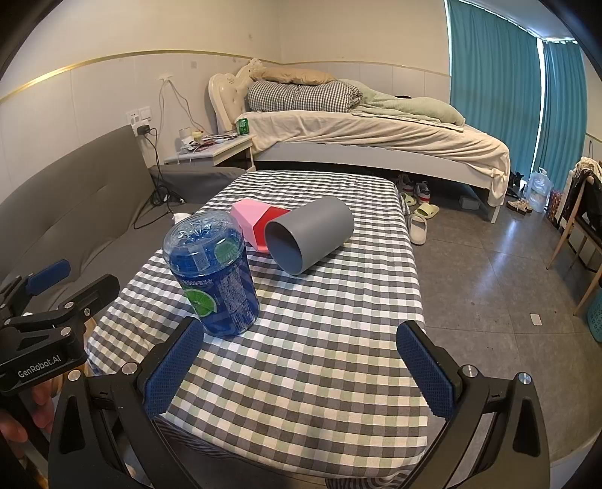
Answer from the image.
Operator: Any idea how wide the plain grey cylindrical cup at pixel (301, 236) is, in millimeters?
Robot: 65
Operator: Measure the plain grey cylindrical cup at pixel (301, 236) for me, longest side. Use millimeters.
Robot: 116
